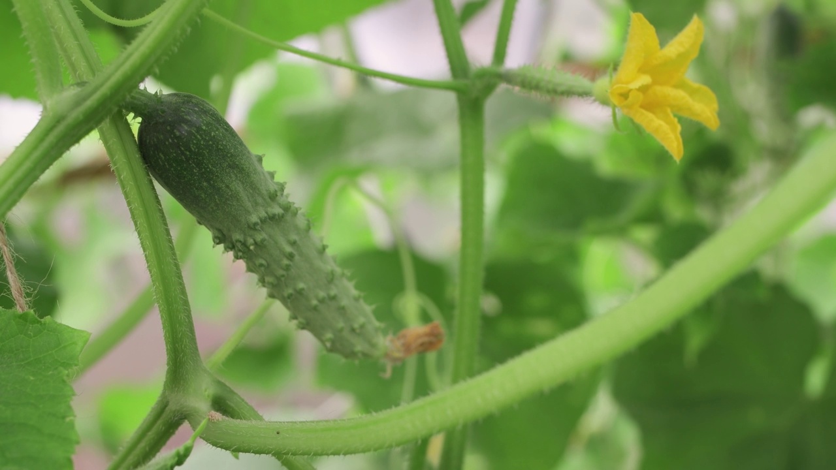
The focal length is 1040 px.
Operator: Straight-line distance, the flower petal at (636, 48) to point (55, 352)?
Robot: The direct distance between the flower petal at (636, 48) and point (55, 352) works out to 15.6 centimetres.
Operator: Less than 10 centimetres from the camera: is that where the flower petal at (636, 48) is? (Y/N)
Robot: N.
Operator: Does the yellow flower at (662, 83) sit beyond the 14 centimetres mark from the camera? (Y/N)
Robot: Y.
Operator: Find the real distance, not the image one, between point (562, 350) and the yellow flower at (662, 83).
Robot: In the real scene, point (562, 350) and the yellow flower at (662, 83) are separated by 7.2 centimetres, point to point.
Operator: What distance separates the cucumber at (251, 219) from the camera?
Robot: Along the camera's viewing axis, the cucumber at (251, 219) is 25.7 centimetres out.
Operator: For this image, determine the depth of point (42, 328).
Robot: Measured from the camera, point (42, 328) is 24.4 centimetres away.
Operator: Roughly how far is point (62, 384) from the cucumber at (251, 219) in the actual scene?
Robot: The estimated distance from the cucumber at (251, 219) to point (62, 384) is 5.9 centimetres.
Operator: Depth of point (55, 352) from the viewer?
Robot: The distance from the camera to point (55, 352) is 24.2 centimetres.
